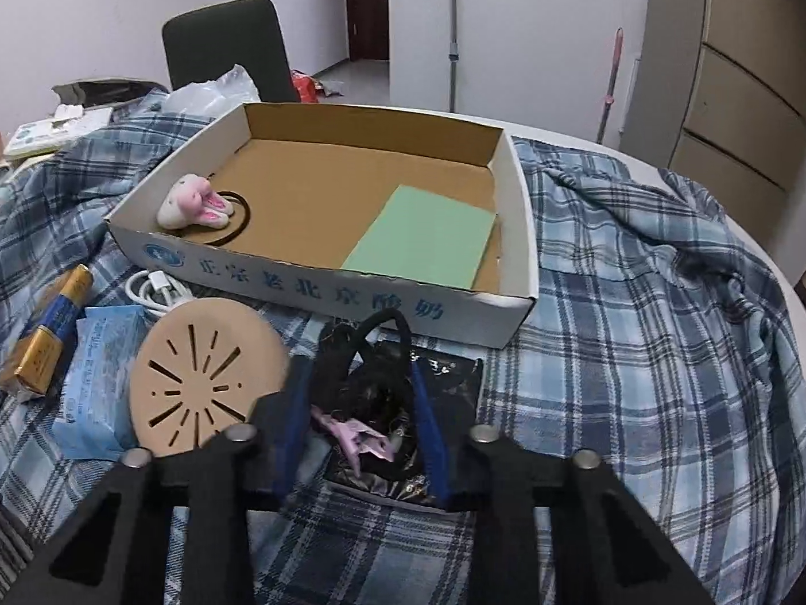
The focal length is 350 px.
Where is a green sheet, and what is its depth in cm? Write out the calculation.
Pixel: (430, 238)
Opposite edges: (370, 226), (482, 255)
Size in the image = √((482 - 370)² + (255 - 226)²) = 116 px
Physical size ≈ 7.0 cm
Depth = focal length × physical size / size in the image = 350 × 7.0 / 116 = 21.1 cm
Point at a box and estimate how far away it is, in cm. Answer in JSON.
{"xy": [315, 170], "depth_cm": 27.3}
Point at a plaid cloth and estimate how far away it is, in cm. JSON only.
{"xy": [653, 352], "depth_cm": 14.6}
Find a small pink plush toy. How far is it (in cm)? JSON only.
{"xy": [190, 201], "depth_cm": 21.2}
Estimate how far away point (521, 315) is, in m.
0.139
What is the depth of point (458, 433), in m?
0.079
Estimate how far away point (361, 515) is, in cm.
11.3
